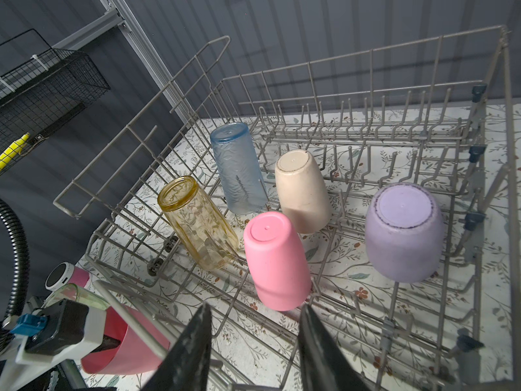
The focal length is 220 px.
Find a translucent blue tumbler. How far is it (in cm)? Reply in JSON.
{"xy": [230, 137], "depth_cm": 34.2}
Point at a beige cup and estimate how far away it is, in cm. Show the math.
Position in the image: (302, 190)
Edge pixels: (291, 150), (312, 232)
Size in the image = √((312 − 291)² + (232 − 150)²) = 85 px
True size ≈ 12.1 cm
Distance from the camera = focal length × true size ÷ size in the image = 220 × 12.1 ÷ 85 = 31.3 cm
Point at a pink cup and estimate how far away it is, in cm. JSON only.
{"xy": [274, 247], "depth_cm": 23.9}
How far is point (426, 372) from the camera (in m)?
0.23
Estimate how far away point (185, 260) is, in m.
0.47
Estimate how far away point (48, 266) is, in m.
0.63
